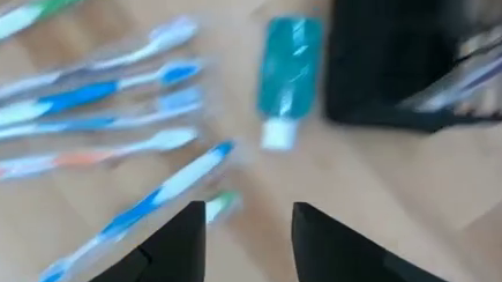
If the robot exchanged the positions of the small teal tube at (289, 75) and the loose brushes at (81, 97), would the loose brushes at (81, 97) appear on the left or right of the small teal tube at (289, 75)? Right
Which side of the frame should the arm head for if it wants to touch the loose brushes at (81, 97): left or right? Left
If the gripper moved a little to the right in this view, would it get closer to the small teal tube at (289, 75)? Yes
